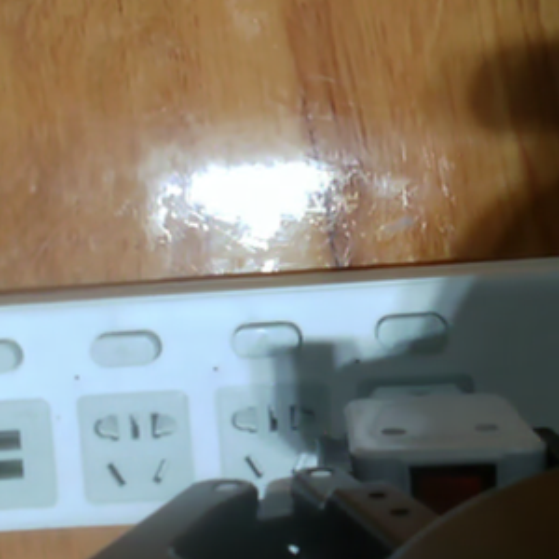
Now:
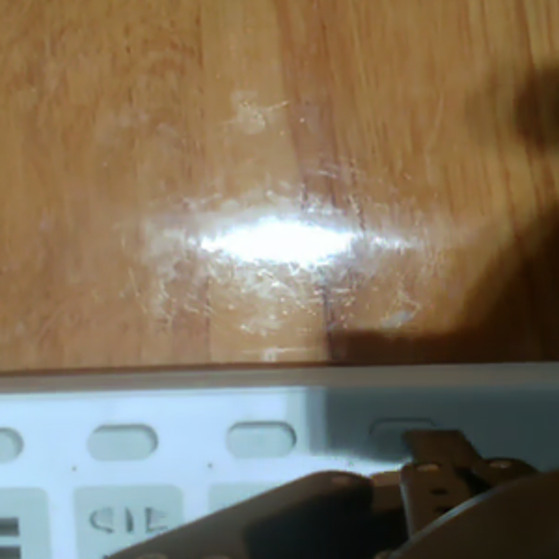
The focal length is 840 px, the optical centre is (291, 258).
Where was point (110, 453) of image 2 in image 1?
[114, 360]
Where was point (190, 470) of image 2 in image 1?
[196, 374]
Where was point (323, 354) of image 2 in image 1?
[326, 261]
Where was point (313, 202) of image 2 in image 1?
[313, 108]
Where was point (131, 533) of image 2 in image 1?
[136, 440]
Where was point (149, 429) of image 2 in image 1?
[153, 335]
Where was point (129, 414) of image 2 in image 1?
[132, 320]
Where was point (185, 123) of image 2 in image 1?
[177, 32]
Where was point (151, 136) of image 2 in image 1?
[143, 47]
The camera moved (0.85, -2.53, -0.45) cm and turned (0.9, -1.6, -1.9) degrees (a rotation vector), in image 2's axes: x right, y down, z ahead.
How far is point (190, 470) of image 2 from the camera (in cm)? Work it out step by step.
In image 1: (196, 374)
Lens distortion: small
Corrected for the turn = (196, 374) rotated by (-0.9, 1.6, 1.9) degrees = (215, 384)
Disparity in y = 384 - 470 = -86 px
Pixels from centre = 384 - 258 = 126 px
Depth = (focal length * move down - pixels from centre * move ahead) / disparity = (840 * (-2.53) - 126 * (-0.45)) / (-86) = (-2125.2 - (-56.7)) / (-86) = -2068.5 / (-86) = 24.1 cm
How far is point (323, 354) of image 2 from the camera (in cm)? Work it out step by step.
In image 1: (326, 261)
Lens distortion: small
Corrected for the turn = (326, 261) rotated by (-0.9, 1.6, 1.9) degrees = (349, 276)
Disparity in y = 276 - 354 = -78 px
Pixels from centre = 276 - 258 = 18 px
Depth = (focal length * move down - pixels from centre * move ahead) / disparity = (840 * (-2.53) - 18 * (-0.45)) / (-78) = (-2125.2 - (-8.1)) / (-78) = -2117.1 / (-78) = 27.1 cm
